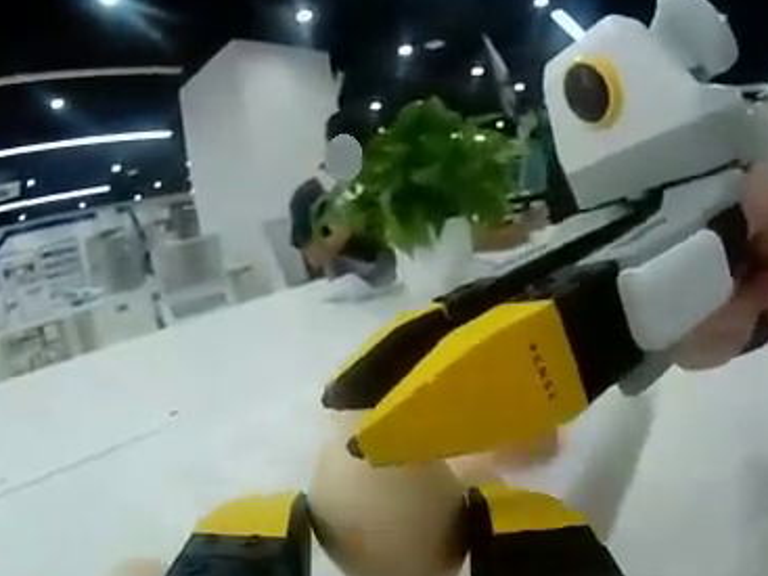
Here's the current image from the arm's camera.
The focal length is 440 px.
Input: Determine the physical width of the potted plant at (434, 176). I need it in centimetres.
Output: I'd say 22.0 centimetres.
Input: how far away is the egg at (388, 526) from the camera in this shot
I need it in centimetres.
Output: Depth: 9.3 centimetres.
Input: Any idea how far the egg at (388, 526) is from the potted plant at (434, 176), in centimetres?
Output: Just about 62.6 centimetres.
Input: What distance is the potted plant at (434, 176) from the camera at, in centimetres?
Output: Its depth is about 67.2 centimetres.
